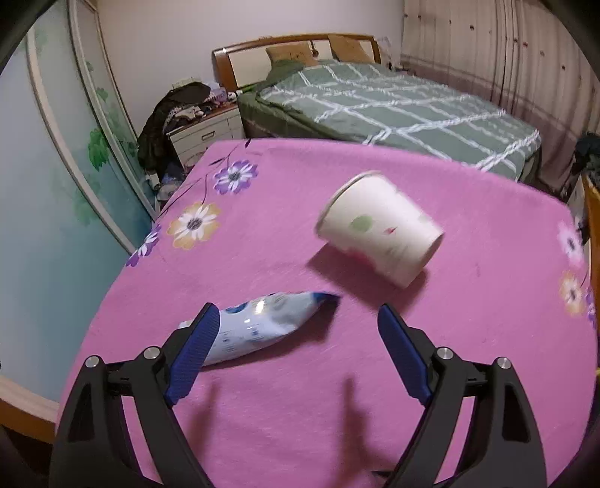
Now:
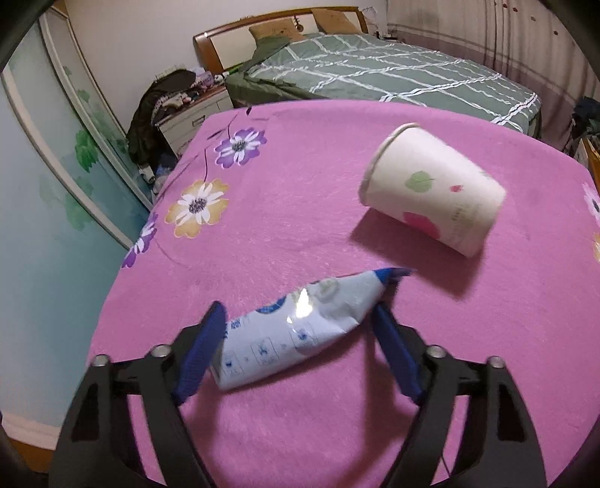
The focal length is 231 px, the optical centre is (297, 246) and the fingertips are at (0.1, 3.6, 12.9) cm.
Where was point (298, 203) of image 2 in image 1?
[274, 231]
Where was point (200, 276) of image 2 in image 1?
[189, 281]
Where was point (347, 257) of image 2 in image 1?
[303, 279]
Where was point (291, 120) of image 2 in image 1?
[282, 157]
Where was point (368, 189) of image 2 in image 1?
[322, 227]
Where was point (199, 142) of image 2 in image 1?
[202, 166]
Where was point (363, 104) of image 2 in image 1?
[347, 146]
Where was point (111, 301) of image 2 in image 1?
[111, 296]
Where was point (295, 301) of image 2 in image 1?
[253, 306]
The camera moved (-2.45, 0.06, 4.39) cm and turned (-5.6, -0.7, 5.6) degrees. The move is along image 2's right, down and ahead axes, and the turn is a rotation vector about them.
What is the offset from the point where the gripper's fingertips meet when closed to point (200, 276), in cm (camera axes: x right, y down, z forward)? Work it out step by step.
In image 1: (189, 281)
Lens distortion: small
Without the rotation = (189, 281) rotated by (5.6, 0.7, -5.6) degrees = (196, 268)
Shift in y = 268 - 276 = -8 px, too small to triangulate
Depth ~ 16.6 cm
Right of the camera ~ -7.5 cm
Down from the camera ~ 2.3 cm
Offset = (right, down, depth) - fingertips = (-7.5, 2.3, 16.6) - (0.1, 3.6, 12.9) = (-7.6, -1.3, 3.7) cm
Would the fingertips close on that exact spot? no
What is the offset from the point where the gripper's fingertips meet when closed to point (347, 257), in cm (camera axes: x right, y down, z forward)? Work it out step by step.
In image 1: (303, 279)
Lens distortion: small
Without the rotation = (303, 279) rotated by (5.6, 0.7, -5.6) degrees = (308, 255)
Shift in x = 308 - 347 = -39 px
Pixels from centre = 308 - 297 = 11 px
Depth = (focal length * move right - pixels from centre * move ahead) / shift = (231 * (-2.45) - 11 * 4.39) / (-39) = (-565.95 - 48.29) / (-39) = -614.24 / (-39) = 15.7 cm
Right of the camera = (x - centre x) * depth / focal length = (347 - 297) * 15.7 / 231 = 3.4 cm
Down from the camera = (y - centre y) * depth / focal length = (257 - 246) * 15.7 / 231 = 0.7 cm
Offset = (right, down, depth) - fingertips = (3.4, 0.7, 15.7) - (0.1, 3.6, 12.9) = (3.3, -2.9, 2.8) cm
Would the fingertips close on that exact spot? no
